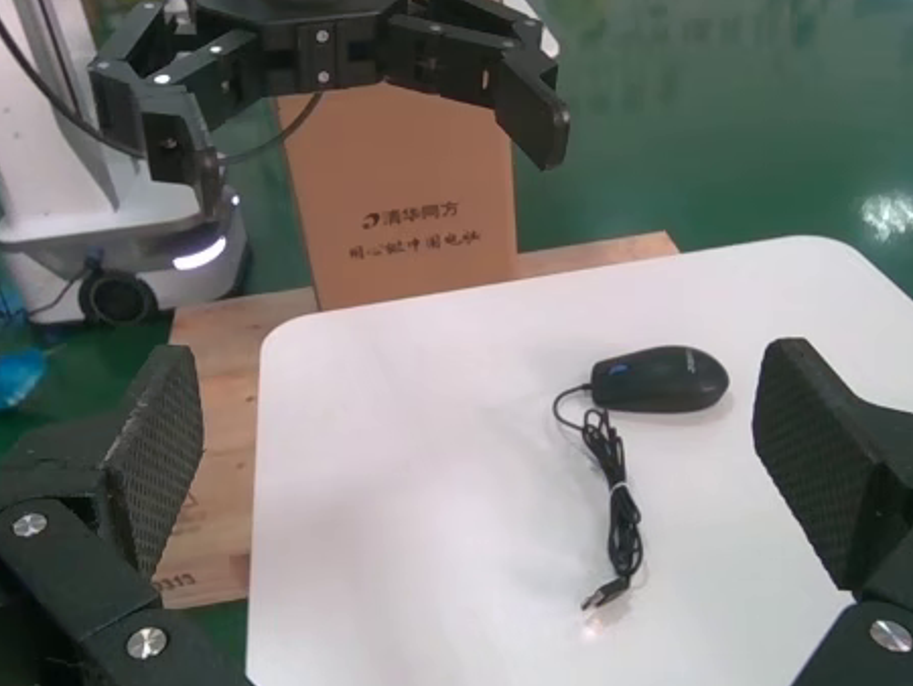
[request] Estimate the physical length of the black mouse from the picture. In meters, please. Digits only.
[reply] 0.103
[request] Measure the width of the black mouse from the image. In meters, please. Digits only.
[reply] 0.050
[request] Camera distance of the black mouse, in meters? Digits only.
[reply] 0.667
